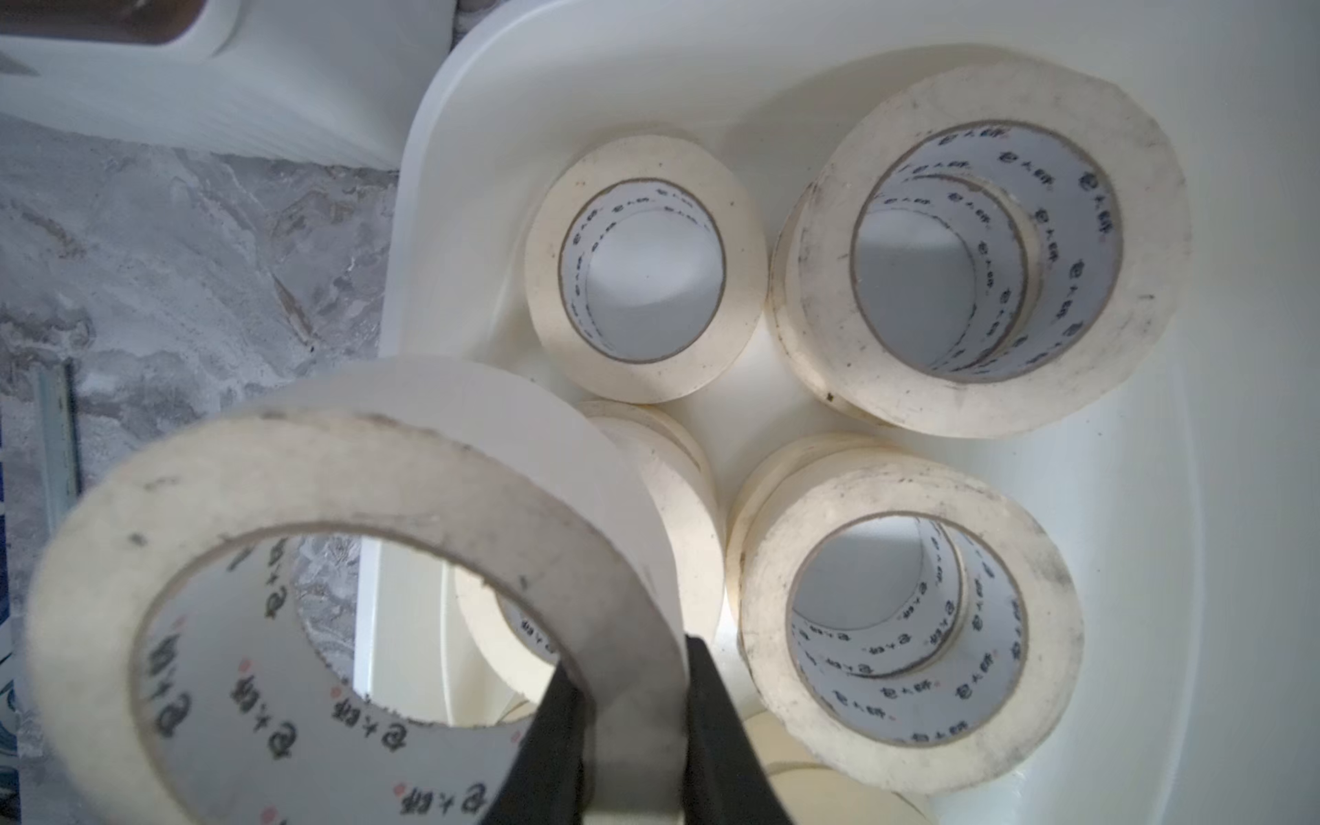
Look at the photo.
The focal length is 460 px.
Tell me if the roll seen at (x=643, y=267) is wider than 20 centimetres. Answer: No
